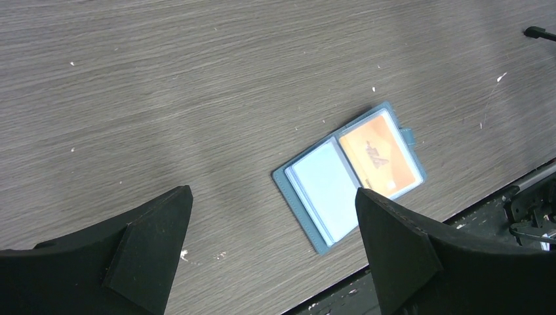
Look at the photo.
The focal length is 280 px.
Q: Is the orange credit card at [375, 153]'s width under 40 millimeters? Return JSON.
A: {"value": false}
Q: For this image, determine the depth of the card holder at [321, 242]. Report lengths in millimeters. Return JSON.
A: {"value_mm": 299}
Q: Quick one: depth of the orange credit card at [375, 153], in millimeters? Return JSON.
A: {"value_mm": 309}
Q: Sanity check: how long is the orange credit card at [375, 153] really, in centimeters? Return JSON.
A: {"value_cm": 9.0}
